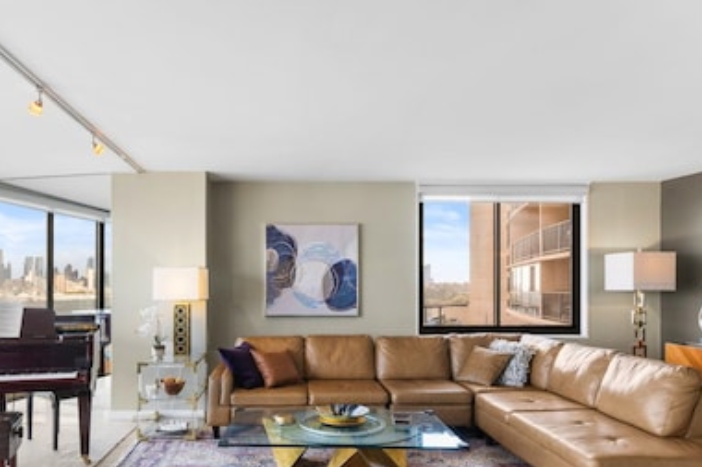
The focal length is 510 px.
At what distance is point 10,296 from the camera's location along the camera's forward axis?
5391 millimetres

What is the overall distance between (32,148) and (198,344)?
232 cm

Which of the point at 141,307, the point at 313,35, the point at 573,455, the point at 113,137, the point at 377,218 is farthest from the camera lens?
the point at 377,218

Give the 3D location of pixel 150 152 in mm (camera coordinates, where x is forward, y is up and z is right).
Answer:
(4217, 686, -1738)

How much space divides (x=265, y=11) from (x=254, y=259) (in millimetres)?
3471

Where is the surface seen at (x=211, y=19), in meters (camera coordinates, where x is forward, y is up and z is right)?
(2.22, 0.91, -0.62)

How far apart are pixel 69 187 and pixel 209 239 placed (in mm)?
1830

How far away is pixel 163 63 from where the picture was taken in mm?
2614

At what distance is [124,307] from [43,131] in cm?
188

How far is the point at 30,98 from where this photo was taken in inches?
117

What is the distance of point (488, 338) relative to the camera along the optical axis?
5.10m

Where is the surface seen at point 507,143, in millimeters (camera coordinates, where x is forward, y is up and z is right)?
(4328, 684, 1183)

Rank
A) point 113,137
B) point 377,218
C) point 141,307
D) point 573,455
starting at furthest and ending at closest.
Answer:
point 377,218 > point 141,307 > point 113,137 > point 573,455

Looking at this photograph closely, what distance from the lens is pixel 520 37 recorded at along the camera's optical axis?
256cm

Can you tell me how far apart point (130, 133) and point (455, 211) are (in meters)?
3.63

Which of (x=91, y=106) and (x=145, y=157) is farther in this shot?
(x=145, y=157)

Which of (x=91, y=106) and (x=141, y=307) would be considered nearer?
(x=91, y=106)

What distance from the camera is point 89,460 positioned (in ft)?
10.9

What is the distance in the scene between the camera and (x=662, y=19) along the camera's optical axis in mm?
2481

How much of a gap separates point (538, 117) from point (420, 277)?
241 centimetres

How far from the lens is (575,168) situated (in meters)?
5.26

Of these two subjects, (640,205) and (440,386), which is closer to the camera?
(440,386)

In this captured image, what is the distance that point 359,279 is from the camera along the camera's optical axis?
5.50m
